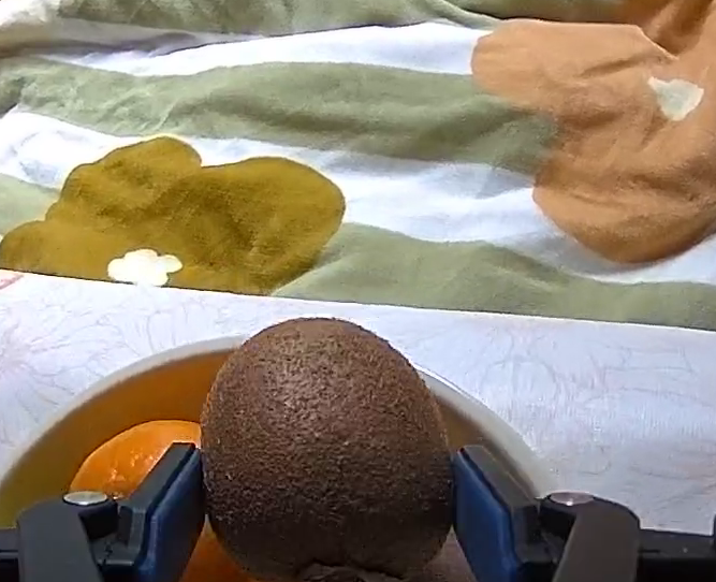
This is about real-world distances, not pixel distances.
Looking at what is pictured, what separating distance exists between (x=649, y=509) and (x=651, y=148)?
1.064 feet

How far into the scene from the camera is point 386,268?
1.579 ft

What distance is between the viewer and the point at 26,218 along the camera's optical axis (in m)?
0.61

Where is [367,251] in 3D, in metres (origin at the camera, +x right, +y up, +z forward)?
(0.006, 0.024, 0.492)

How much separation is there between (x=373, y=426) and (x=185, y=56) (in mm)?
598

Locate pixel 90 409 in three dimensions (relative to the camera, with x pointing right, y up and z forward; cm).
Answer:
(-8.3, -3.7, 23.7)

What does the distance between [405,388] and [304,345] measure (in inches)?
0.75

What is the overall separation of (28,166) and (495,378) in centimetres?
53.3

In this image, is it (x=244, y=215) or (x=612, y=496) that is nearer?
(x=612, y=496)

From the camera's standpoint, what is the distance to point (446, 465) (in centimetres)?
13.5

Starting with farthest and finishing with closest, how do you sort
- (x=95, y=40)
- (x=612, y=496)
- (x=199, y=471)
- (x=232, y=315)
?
(x=95, y=40) → (x=232, y=315) → (x=612, y=496) → (x=199, y=471)

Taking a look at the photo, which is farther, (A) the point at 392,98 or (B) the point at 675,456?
(A) the point at 392,98

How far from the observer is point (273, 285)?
51.2 cm

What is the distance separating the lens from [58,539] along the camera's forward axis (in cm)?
8.8

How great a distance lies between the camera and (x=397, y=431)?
131 millimetres

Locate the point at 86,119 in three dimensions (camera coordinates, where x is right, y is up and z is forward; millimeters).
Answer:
(-238, 151, 666)

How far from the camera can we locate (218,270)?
0.54m

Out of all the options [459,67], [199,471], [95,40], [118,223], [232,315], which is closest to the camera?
[199,471]

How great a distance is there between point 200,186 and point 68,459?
0.35 meters

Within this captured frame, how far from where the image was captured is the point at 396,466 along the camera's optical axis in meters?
0.13

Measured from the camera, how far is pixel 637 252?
45.8 centimetres

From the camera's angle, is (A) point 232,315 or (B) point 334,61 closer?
(A) point 232,315

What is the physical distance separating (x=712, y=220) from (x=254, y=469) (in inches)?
16.26
